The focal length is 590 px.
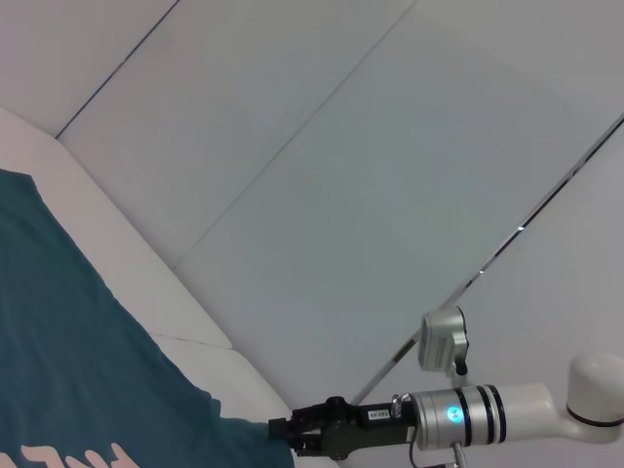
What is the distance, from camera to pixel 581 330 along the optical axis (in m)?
0.794

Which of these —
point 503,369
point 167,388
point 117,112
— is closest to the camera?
point 167,388

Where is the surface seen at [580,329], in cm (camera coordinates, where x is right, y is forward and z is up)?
(36.4, 79.5, -12.1)

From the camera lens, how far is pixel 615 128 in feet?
2.738

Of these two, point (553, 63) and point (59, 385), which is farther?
point (553, 63)

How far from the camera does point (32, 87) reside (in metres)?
1.039

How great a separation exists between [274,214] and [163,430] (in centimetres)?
49.5

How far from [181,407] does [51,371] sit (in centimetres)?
15.6

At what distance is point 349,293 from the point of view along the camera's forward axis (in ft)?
2.988

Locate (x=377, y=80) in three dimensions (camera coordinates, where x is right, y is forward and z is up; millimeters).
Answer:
(116, 964, 255)

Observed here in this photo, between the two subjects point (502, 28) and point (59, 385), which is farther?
point (502, 28)

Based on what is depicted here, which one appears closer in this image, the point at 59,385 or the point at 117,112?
the point at 59,385

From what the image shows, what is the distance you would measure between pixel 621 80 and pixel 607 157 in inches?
4.44

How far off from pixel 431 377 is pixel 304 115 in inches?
18.36

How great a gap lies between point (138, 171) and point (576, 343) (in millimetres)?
765

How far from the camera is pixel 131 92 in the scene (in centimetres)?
111.2

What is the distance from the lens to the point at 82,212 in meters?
0.898

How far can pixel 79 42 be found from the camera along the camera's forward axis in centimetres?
104.0

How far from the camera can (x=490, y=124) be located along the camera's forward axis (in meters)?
0.890

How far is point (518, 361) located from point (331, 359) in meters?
0.265

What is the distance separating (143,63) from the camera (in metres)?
1.114

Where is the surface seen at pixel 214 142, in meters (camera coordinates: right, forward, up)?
(-0.161, 1.040, 0.167)

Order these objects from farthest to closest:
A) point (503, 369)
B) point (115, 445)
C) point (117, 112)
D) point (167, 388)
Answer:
point (117, 112)
point (503, 369)
point (167, 388)
point (115, 445)
